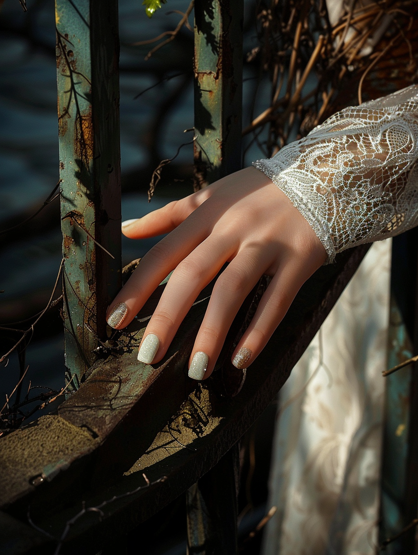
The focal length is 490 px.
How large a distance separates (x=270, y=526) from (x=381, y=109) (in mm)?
1254

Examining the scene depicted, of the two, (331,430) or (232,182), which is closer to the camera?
(232,182)

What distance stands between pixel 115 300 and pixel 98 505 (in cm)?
16

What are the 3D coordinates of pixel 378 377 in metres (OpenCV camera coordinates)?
(0.42, 0.25, 1.20)

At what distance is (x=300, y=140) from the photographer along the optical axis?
0.55 meters

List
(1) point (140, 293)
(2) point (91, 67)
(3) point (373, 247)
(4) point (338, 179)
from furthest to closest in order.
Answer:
(3) point (373, 247)
(4) point (338, 179)
(1) point (140, 293)
(2) point (91, 67)

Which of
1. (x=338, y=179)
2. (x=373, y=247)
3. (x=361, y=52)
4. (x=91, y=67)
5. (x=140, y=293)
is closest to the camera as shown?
(x=91, y=67)

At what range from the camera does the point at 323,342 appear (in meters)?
1.31

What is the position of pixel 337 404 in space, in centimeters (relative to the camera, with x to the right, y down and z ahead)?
(34, 34, 129)

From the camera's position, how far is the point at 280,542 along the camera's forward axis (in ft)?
4.54

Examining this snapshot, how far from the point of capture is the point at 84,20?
0.34 meters

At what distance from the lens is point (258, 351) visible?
420 mm

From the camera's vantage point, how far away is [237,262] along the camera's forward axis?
1.39 feet

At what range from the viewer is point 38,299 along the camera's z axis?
92 centimetres

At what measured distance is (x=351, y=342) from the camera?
4.14 feet

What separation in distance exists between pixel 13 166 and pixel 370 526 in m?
1.21

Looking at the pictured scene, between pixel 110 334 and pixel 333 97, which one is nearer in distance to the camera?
pixel 110 334

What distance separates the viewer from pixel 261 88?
124cm

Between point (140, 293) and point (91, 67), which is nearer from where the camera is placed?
point (91, 67)

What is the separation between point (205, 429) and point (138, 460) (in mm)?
68

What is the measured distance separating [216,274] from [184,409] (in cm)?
13

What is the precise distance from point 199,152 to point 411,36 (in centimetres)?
56

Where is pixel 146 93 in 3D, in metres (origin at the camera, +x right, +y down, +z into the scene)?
(-0.15, -0.44, 1.17)
